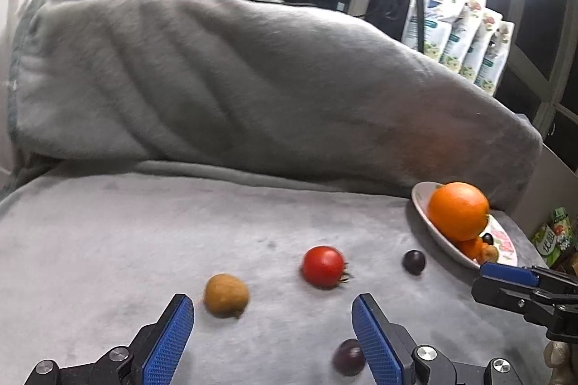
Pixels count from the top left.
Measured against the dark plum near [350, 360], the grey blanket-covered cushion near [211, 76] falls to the left in the image.
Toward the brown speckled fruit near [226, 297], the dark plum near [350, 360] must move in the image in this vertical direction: up.
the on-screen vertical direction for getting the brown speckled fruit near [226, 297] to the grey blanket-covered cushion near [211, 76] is up
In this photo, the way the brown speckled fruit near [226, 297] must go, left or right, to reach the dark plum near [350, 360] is right.
